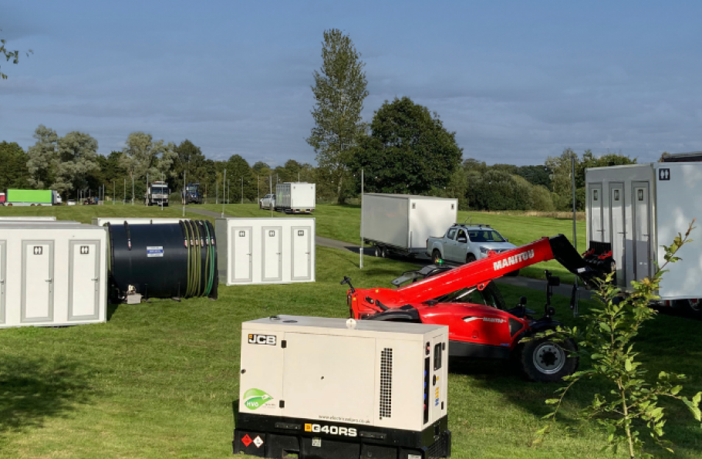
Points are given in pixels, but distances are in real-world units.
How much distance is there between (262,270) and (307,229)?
2.26 m

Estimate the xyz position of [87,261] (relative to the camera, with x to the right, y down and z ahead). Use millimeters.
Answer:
(-6742, 827, 20222)

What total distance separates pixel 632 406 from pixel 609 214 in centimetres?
1294

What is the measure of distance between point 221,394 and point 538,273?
20.1 metres

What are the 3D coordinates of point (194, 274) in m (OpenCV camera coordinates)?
(-4.85, 1.38, 24.25)

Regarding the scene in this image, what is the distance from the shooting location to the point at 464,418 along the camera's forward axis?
11512mm

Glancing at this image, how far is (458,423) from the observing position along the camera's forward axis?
11205 millimetres

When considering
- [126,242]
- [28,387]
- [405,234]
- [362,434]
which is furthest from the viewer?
[405,234]

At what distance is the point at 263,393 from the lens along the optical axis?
9.23 m

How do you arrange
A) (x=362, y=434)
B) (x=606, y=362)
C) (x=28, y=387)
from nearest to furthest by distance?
(x=606, y=362) → (x=362, y=434) → (x=28, y=387)

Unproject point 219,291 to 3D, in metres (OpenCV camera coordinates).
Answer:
(-4.51, 2.12, 26.89)

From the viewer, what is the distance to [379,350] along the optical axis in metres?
8.71

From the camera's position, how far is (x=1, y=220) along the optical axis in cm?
2554

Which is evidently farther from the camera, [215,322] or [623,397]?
[215,322]

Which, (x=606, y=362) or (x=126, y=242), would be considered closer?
(x=606, y=362)

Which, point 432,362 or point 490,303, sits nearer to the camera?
point 432,362

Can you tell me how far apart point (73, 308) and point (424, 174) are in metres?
49.3

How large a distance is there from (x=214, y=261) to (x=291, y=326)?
626 inches

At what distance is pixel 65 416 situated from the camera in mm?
11005

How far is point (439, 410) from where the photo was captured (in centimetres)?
908

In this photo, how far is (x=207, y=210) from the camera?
71.6 meters

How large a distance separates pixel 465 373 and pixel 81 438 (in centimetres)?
731

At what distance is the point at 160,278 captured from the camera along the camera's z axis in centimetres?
2395
